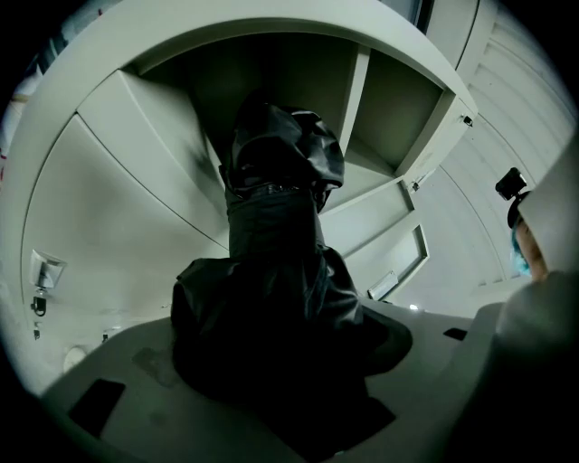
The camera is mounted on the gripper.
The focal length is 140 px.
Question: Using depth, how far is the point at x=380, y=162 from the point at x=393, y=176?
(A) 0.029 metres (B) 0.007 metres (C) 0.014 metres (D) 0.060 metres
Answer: (D)

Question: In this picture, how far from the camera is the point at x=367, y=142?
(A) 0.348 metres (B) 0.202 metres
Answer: (A)

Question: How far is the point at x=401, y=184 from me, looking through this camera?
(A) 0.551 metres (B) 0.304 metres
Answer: (B)

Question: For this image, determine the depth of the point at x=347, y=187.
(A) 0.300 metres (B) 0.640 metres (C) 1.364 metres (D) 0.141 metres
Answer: (A)

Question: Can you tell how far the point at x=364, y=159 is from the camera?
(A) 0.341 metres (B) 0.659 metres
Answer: (A)

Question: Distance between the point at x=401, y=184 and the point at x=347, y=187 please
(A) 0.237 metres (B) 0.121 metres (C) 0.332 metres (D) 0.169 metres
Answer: (D)

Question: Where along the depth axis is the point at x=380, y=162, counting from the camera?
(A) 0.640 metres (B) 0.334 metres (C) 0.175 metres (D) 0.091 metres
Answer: (B)

